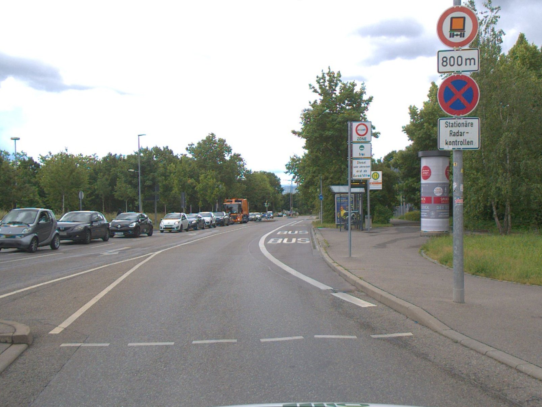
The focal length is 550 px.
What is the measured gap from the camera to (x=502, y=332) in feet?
21.3

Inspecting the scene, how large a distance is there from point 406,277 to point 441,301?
3.10 m

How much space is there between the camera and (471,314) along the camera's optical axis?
24.3 feet

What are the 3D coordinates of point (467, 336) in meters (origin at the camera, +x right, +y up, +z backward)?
(2.34, -1.50, -6.40)

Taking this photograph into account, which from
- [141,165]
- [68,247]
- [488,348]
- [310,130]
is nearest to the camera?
[488,348]

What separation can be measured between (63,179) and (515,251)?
43.0 metres

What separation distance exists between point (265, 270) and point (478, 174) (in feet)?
42.9

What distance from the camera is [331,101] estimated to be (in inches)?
1615

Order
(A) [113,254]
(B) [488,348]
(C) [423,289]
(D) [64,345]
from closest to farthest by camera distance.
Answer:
(B) [488,348] → (D) [64,345] → (C) [423,289] → (A) [113,254]

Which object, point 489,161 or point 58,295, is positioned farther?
point 489,161

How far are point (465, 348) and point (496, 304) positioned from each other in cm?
259

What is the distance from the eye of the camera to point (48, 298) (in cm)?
973

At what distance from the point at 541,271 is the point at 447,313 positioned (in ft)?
16.3

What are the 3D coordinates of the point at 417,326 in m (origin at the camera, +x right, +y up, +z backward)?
(1.92, -1.54, -7.12)

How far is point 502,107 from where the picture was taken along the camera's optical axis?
71.2 ft

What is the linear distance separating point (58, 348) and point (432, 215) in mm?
23214

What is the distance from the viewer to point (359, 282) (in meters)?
10.5

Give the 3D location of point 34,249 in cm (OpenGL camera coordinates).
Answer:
(-830, -152, -1963)

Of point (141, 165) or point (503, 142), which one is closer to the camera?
point (503, 142)

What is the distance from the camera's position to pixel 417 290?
9.43 metres

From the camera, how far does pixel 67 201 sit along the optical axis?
185ft

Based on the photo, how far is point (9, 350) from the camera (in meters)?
5.94

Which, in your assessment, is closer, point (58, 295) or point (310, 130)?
point (58, 295)
